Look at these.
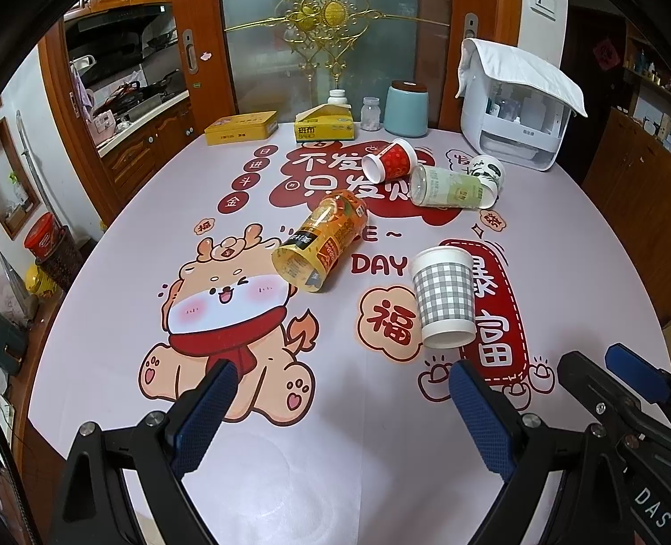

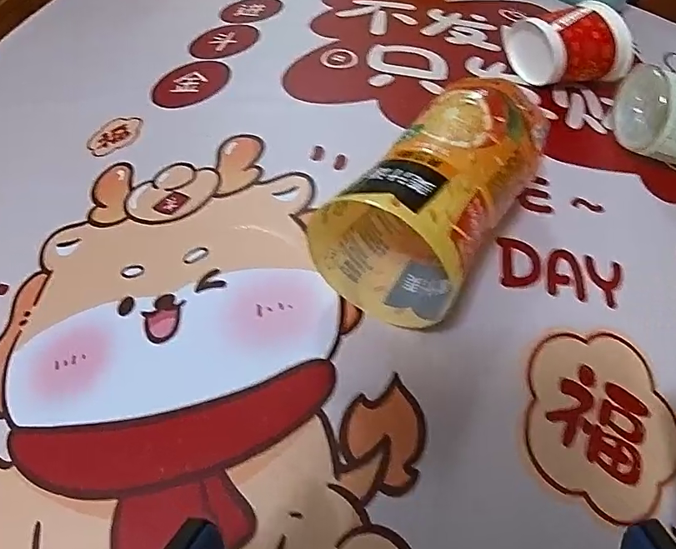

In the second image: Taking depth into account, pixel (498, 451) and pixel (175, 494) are 125 millimetres apart.
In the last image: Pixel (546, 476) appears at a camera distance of 175 millimetres.
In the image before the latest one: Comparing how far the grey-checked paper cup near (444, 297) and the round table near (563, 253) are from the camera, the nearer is the grey-checked paper cup.
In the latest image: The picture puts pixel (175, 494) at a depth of 171 millimetres.
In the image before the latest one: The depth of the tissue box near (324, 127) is 549 millimetres.
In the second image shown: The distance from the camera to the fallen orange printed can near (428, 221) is 174 millimetres.
